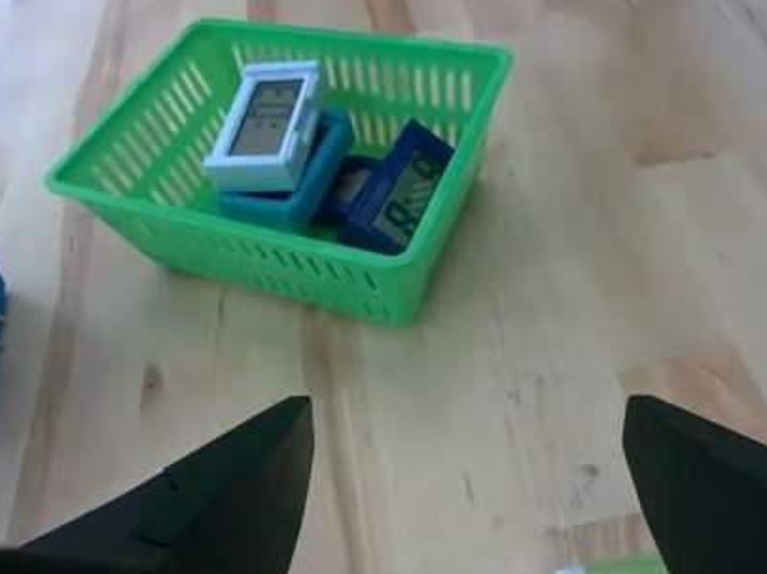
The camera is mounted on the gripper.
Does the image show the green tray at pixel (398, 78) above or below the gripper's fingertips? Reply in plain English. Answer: The green tray at pixel (398, 78) appears above the gripper's fingertips in the image.
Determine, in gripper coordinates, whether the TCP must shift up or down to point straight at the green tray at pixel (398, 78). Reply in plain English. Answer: To aim directly at the green tray at pixel (398, 78), the end effector must shift, in its own frame, up.
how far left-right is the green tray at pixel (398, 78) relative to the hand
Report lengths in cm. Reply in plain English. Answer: The left-right offset of the green tray at pixel (398, 78) with respect to the end effector is 2 cm left.
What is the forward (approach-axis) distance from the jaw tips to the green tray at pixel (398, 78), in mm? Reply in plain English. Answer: The forward offset of the green tray at pixel (398, 78) from the gripper's fingertips along the tool axis is 174 mm.
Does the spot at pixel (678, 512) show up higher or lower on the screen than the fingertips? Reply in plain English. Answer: In the frame, the spot at pixel (678, 512) appears lower than the fingertips.
